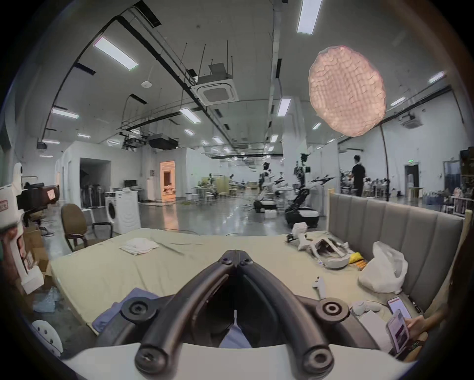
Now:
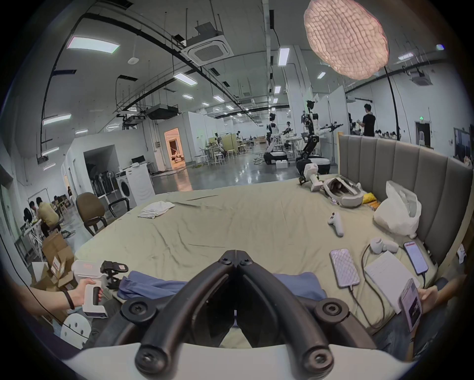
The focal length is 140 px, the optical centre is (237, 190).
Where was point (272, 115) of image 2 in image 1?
[266, 164]
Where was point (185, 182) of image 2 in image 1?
[172, 217]
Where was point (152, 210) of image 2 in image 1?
[135, 246]
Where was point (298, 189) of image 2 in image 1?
[285, 246]
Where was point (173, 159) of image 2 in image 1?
[165, 190]
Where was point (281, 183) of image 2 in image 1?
[269, 239]
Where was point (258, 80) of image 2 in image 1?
[257, 127]
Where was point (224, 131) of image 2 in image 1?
[218, 172]
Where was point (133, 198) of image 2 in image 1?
[118, 222]
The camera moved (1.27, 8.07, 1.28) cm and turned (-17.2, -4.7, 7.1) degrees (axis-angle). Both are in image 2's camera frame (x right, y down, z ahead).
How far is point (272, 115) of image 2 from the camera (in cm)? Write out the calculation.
Match in image 1: (266, 164)
Lens distortion: too large to triangulate
Depth ≈ 372.5 cm
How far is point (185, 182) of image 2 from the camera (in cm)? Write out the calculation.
Match in image 1: (172, 217)
Lens distortion: too large to triangulate
Depth ≈ 403.0 cm
